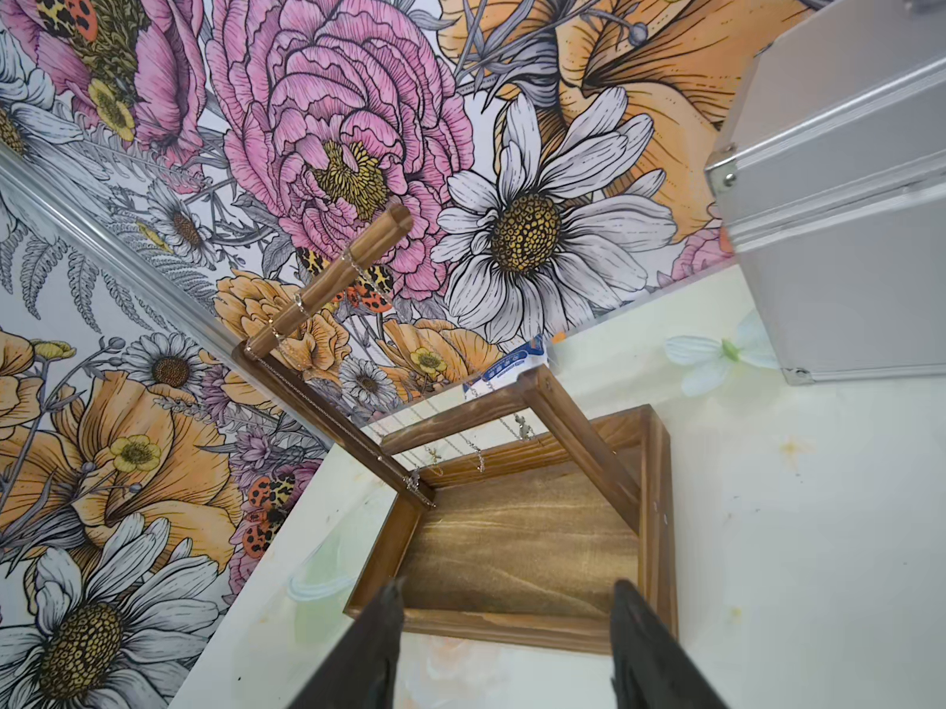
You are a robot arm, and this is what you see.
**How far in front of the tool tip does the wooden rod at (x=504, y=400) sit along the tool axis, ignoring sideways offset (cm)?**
12.6

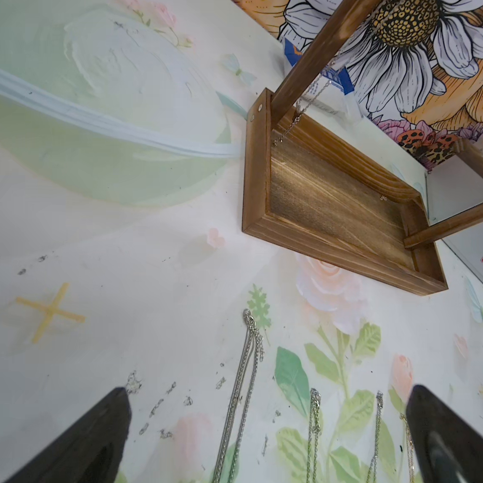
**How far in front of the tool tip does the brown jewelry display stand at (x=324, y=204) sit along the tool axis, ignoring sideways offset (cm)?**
26.8

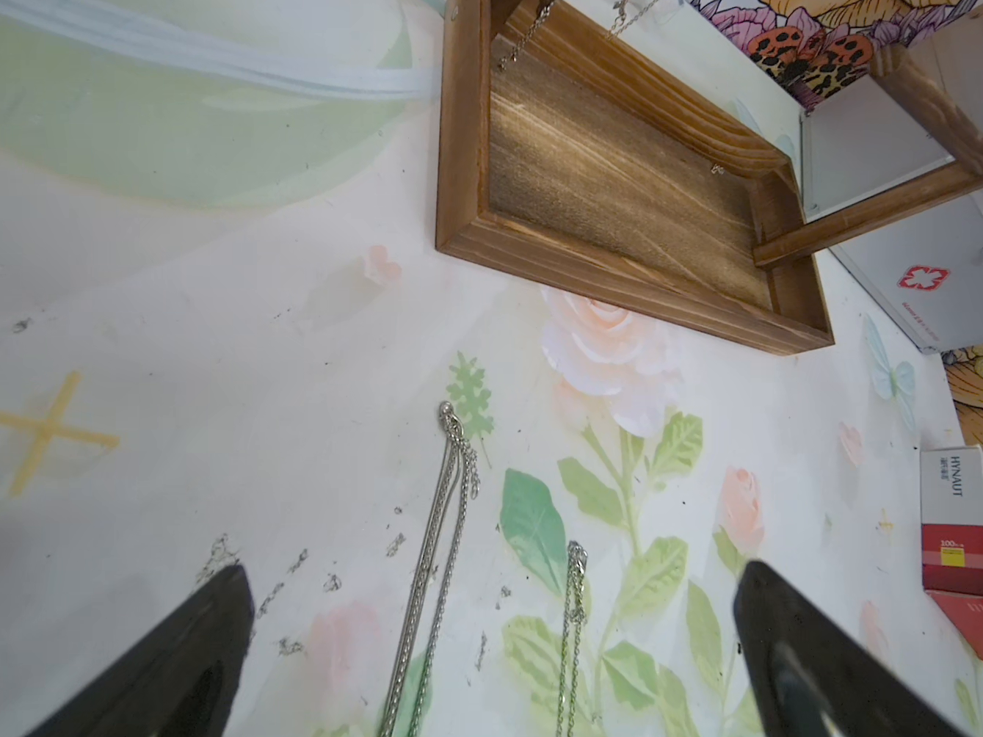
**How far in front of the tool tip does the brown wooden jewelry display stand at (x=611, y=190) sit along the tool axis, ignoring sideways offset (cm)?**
25.1

